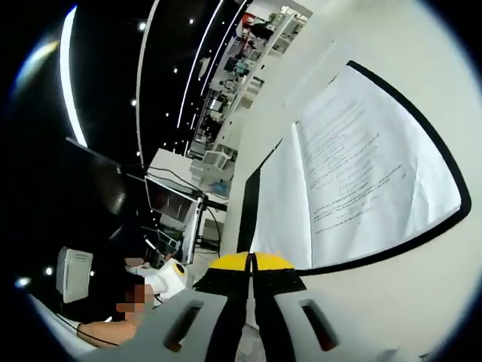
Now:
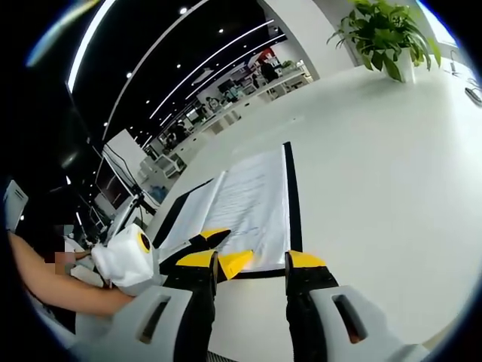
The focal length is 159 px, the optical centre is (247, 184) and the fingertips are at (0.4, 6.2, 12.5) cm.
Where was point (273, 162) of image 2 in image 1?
[355, 84]
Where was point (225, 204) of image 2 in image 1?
[328, 156]
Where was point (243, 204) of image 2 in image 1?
[355, 145]
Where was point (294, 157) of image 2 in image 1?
[375, 73]
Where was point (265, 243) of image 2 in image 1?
[425, 183]
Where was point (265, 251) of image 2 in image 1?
[431, 195]
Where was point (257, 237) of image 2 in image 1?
[407, 180]
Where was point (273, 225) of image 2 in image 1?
[422, 153]
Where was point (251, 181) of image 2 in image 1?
[344, 114]
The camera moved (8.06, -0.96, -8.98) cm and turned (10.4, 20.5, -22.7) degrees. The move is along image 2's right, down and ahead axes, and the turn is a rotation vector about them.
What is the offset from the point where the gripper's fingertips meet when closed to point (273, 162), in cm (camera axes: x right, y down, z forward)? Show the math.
Match in image 1: (355, 84)
Lens distortion: too large to triangulate
Estimated depth ≈ 34.6 cm
Right of the camera = (x - centre x) × depth / focal length = (273 - 247) × 34.6 / 159 = 5.7 cm
Down from the camera = (y - centre y) × depth / focal length = (162 - 184) × 34.6 / 159 = -4.8 cm
Offset = (right, down, depth) - fingertips = (5.7, -4.8, 34.6) - (0.4, 6.2, 12.5) = (5.3, -11.0, 22.1) cm
Would the fingertips close on that exact spot? no
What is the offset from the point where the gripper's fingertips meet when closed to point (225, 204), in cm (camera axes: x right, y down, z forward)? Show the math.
Match in image 1: (328, 156)
Lens distortion: too large to triangulate
Estimated depth ≈ 32.5 cm
Right of the camera = (x - centre x) × depth / focal length = (225 - 247) × 32.5 / 159 = -4.5 cm
Down from the camera = (y - centre y) × depth / focal length = (204 - 184) × 32.5 / 159 = 4.1 cm
Offset = (right, down, depth) - fingertips = (-4.5, 4.1, 32.5) - (0.4, 6.2, 12.5) = (-4.9, -2.1, 20.0) cm
Would the fingertips close on that exact spot? no
